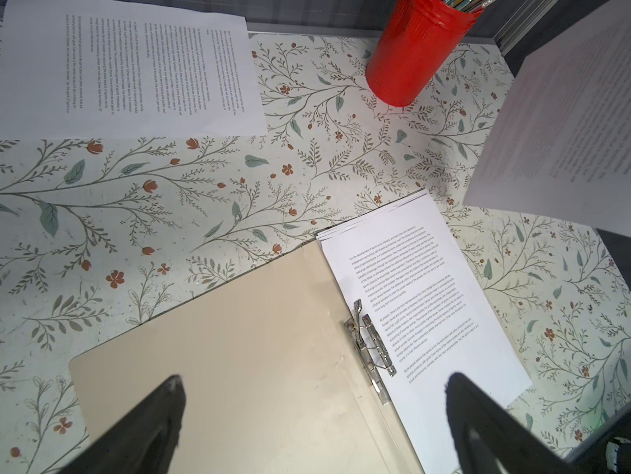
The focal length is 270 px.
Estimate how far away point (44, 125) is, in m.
0.303
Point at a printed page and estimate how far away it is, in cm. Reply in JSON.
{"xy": [118, 70], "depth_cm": 34.7}
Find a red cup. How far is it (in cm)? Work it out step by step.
Pixel: (426, 28)
Endpoints: (389, 21), (442, 63)
Span in the image = √((442 - 389)² + (63 - 21)²) = 68 px
True span ≈ 9.9 cm
Depth = focal length × true span / span in the image = 270 × 9.9 / 68 = 39.3 cm
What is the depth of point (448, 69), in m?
0.554
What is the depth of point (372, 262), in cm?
36.8
